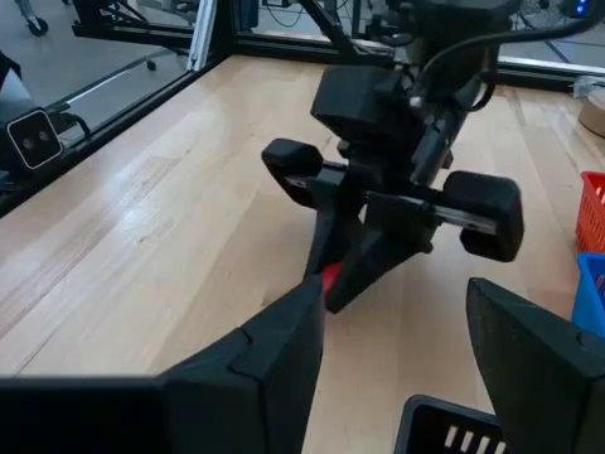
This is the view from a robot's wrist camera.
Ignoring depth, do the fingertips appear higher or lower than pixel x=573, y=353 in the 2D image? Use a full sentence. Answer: The fingertips are higher in the 2D image.
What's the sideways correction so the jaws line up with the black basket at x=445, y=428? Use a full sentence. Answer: The left/right displacement of the black basket relative to the tool tip is 2.5 centimeters to the right.
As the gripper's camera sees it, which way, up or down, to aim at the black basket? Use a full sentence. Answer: In my own camera frame, to point at the black basket I have to go down.
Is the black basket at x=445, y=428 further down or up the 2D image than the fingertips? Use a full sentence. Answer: In the 2D image, the black basket at x=445, y=428 appears further down.
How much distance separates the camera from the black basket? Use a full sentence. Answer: Measured from the camera, the black basket is 17.0 centimeters away.
